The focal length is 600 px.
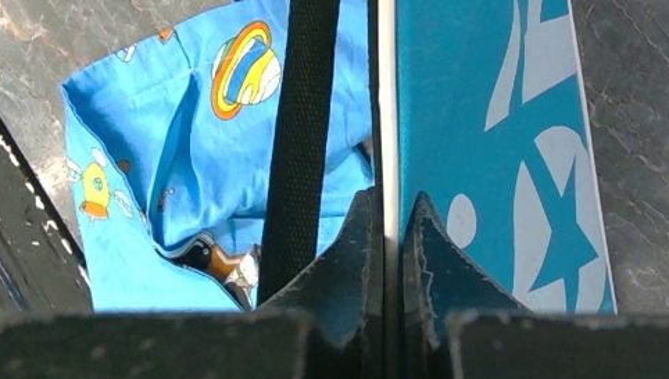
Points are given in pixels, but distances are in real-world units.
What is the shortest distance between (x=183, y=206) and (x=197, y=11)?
112 mm

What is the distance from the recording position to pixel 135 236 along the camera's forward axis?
14.79 inches

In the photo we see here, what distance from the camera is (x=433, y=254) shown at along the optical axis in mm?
99

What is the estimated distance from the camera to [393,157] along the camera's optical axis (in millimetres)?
127

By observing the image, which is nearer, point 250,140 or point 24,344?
point 24,344

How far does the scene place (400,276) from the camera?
3.74 inches

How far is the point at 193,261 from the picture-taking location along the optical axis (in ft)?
1.185

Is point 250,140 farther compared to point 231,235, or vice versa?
point 231,235

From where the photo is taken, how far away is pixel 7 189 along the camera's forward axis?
0.430m

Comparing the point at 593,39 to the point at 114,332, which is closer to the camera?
the point at 114,332

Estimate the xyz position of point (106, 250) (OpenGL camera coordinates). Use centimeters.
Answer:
(-13.9, -3.6, -39.2)

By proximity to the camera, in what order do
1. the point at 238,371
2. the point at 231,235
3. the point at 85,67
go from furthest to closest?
the point at 85,67, the point at 231,235, the point at 238,371

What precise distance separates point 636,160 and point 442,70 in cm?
19.0

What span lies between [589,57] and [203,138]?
21.3 centimetres

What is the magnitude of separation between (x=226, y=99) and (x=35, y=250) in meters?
0.193

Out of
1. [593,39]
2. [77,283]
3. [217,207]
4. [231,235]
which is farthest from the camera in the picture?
[77,283]

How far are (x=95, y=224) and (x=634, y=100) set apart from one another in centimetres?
32.1

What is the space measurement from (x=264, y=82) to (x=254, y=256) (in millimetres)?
95

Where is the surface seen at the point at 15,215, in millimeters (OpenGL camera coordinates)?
(-213, -16, -433)

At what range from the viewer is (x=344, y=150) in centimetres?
32.2

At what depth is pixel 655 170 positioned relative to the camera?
0.282 metres

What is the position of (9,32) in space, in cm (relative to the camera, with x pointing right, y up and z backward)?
(-20.7, 10.1, -40.0)

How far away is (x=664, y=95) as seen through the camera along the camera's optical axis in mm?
272
